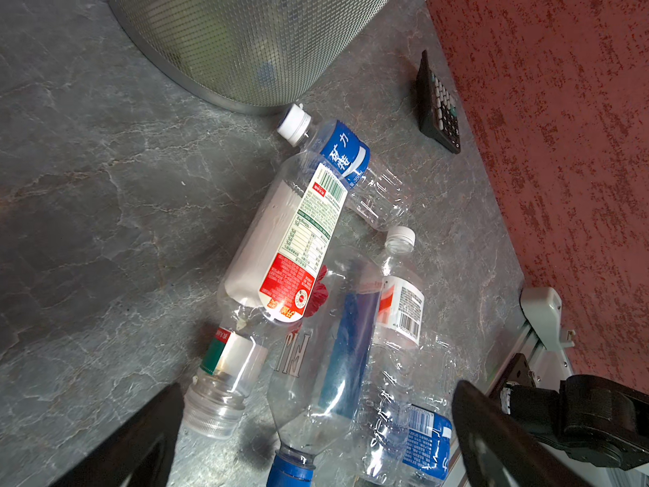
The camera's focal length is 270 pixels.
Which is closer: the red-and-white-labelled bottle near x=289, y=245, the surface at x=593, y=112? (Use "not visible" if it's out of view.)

The red-and-white-labelled bottle near x=289, y=245.

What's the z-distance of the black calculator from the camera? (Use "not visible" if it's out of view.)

0.480 meters.

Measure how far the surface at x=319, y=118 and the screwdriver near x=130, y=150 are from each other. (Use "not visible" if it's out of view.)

not visible

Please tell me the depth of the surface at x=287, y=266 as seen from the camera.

0.198 meters.

